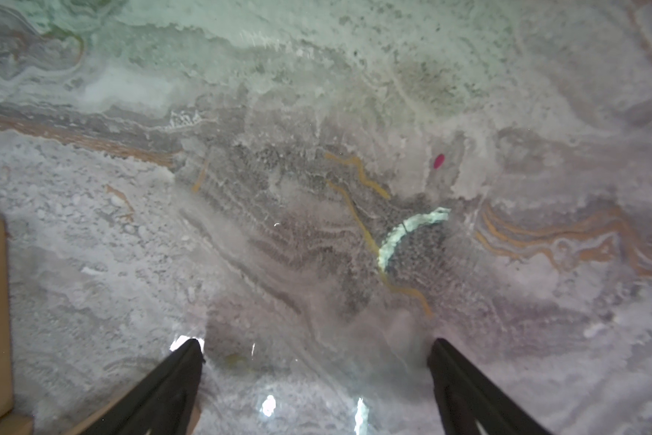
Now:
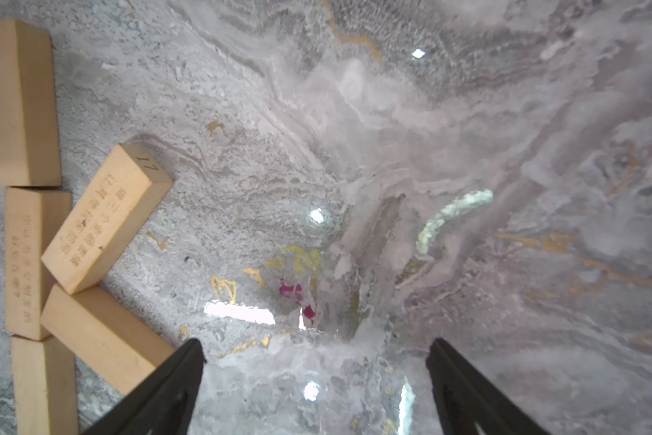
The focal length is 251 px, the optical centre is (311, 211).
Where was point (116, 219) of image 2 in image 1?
out of view
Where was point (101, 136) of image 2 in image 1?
[77, 353]
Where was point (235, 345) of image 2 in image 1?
out of view
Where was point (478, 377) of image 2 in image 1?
on the gripper
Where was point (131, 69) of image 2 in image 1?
[125, 280]
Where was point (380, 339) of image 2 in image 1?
out of view
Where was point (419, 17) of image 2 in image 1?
[473, 279]
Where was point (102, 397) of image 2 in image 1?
out of view
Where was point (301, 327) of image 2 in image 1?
out of view
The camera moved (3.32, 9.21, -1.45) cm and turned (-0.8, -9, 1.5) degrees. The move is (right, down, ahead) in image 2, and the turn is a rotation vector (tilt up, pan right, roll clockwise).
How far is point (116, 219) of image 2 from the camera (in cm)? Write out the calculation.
Same point in image 1: out of view, so can't triangulate
Estimated depth ≈ 11.8 cm
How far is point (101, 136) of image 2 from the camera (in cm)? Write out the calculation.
Same point in image 1: (77, 353)
Lens distortion: small, but non-square pixels can throw off triangulation
Estimated depth ≈ 13.3 cm
